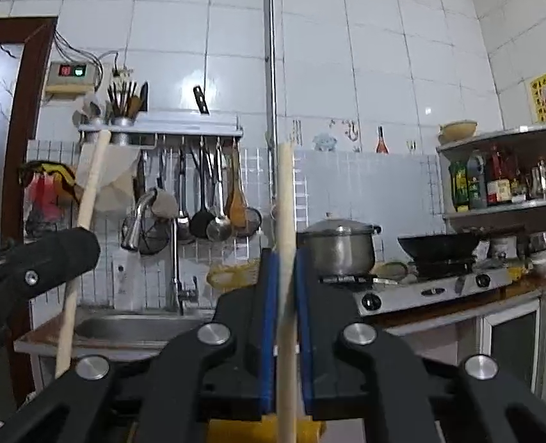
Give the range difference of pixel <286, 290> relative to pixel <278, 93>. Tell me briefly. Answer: Looks like -1.38 m.
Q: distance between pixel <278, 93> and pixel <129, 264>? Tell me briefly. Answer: Close to 0.86 m.
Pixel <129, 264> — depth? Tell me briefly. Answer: It's 1.25 m away.
